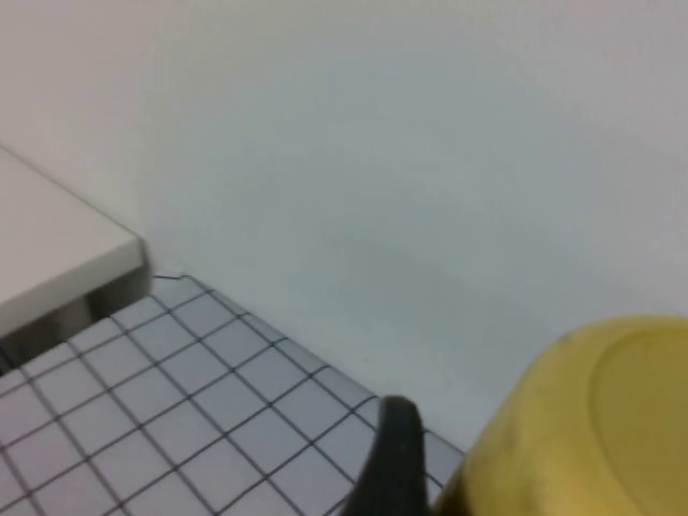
Can you tell me which is farther away, the spot at [183, 253] or the spot at [521, 278]? Answer: The spot at [183, 253], it's more distant.
From the camera, how far is the spot at [395, 61]? Answer: That's 31.0 cm.
what's the real distance the spot at [124, 329] to the spot at [37, 180] Answer: The distance is about 25.8 cm.
